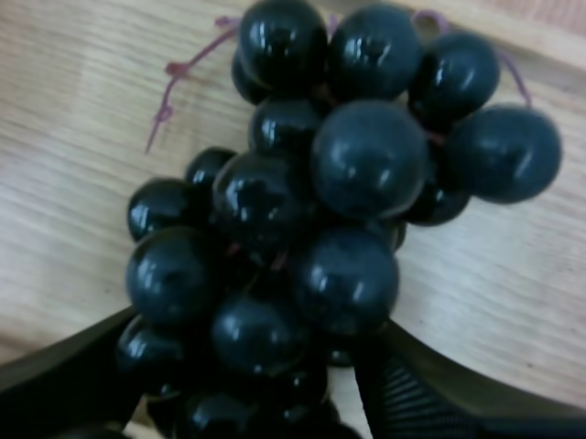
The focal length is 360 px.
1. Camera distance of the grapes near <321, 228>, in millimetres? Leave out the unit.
70
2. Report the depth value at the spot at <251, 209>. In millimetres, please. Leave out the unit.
66
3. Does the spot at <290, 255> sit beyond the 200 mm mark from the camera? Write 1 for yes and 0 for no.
0
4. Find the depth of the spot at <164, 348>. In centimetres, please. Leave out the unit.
7.2
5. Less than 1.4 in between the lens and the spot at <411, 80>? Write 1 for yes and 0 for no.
0
